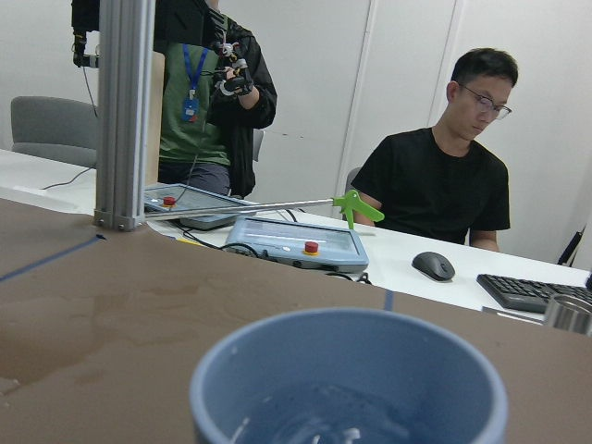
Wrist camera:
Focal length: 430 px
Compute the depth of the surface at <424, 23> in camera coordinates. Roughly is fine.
Around 2.2m
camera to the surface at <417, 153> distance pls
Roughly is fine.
Around 1.4m
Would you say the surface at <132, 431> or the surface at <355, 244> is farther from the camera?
The surface at <355, 244>
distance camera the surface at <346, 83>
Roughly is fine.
Around 2.4m
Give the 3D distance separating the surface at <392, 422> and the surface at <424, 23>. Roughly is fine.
Around 2.4m
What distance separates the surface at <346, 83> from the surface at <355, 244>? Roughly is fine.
Around 1.6m
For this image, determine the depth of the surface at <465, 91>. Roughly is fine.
Around 1.3m
